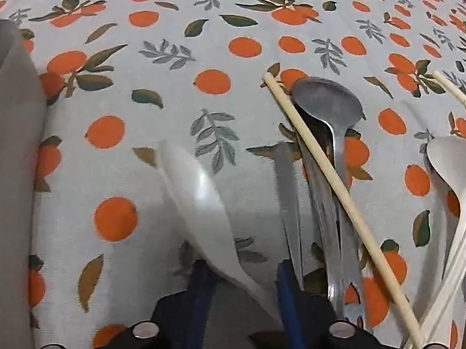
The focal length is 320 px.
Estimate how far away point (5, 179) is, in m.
0.104
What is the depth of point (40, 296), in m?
0.113
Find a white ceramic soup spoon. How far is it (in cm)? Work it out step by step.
Position in the image: (201, 201)
Edge pixels: (192, 247), (231, 226)
Apparent size = sqrt((231 - 192)^2 + (247 - 226)^2) = 44 px
Actual size ≈ 1.9 cm
Depth = focal length * actual size / apparent size = 320 * 1.9 / 44 = 13.8 cm
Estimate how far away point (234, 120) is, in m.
0.168
